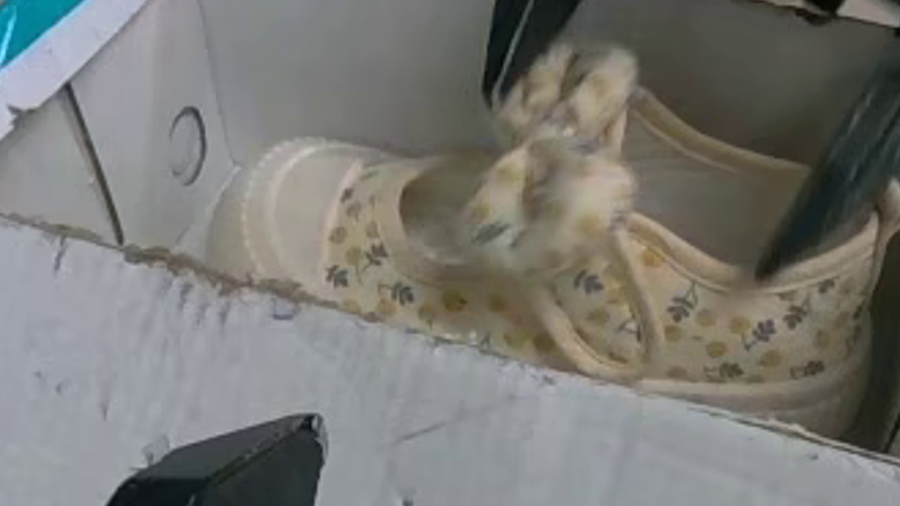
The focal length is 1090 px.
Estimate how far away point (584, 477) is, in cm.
14.3
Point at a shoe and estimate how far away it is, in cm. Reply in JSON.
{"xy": [589, 250], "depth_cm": 21.0}
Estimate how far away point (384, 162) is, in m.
0.234
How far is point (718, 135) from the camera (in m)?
0.245
